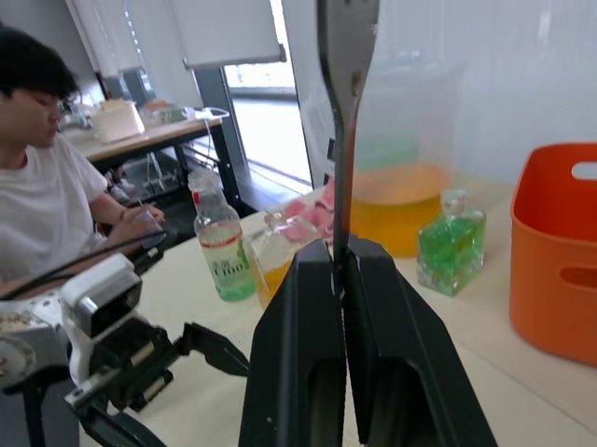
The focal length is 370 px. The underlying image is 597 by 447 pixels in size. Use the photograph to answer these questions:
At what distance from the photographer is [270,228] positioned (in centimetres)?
47.3

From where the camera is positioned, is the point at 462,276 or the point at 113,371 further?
the point at 462,276

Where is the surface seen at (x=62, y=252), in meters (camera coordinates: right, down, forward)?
(-0.630, 0.085, 0.982)

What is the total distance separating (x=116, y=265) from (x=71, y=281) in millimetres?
28

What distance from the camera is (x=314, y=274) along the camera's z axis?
71mm

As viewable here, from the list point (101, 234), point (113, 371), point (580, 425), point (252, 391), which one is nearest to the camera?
point (252, 391)

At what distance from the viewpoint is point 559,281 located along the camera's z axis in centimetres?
32.6

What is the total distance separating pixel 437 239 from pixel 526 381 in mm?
179

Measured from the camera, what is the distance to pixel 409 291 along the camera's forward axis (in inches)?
2.76

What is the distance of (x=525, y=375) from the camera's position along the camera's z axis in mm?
359

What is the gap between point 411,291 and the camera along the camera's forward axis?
7.0 cm

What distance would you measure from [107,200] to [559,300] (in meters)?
1.188

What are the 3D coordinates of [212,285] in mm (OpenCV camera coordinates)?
(-136, 103, 588)

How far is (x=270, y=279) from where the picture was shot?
18.11 inches

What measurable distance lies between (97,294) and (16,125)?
0.811 meters

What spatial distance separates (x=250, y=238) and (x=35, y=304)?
0.232 meters

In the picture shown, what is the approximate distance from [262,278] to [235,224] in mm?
98

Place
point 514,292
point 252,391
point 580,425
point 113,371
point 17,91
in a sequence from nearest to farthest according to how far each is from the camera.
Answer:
point 252,391, point 113,371, point 580,425, point 514,292, point 17,91

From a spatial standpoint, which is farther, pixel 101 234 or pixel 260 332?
pixel 101 234

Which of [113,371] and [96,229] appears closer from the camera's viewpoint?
[113,371]

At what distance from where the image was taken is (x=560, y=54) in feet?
2.182

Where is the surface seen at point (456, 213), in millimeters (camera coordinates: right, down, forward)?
(206, -10, 471)

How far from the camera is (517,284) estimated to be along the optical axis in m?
0.371
